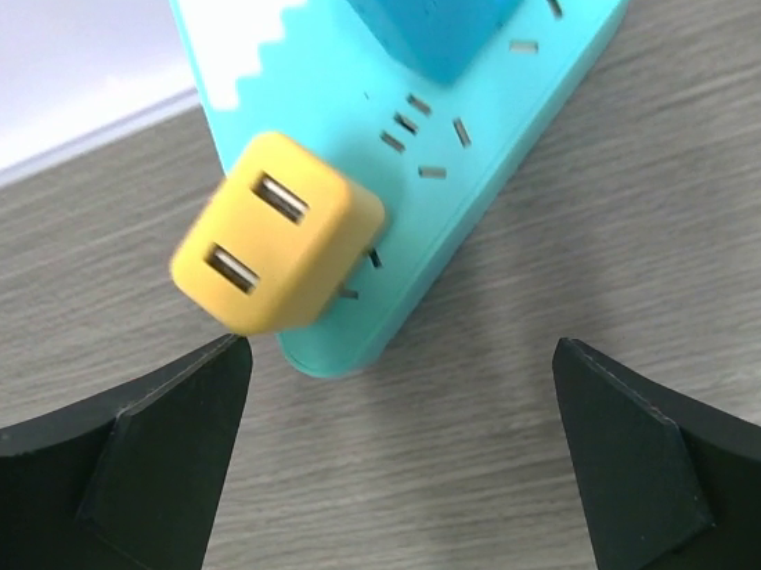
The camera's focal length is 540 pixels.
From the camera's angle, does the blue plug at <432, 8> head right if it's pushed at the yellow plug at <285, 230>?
no
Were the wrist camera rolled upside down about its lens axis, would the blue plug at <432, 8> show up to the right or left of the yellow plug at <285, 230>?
left
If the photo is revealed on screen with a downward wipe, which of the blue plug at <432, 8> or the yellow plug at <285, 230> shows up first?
the blue plug
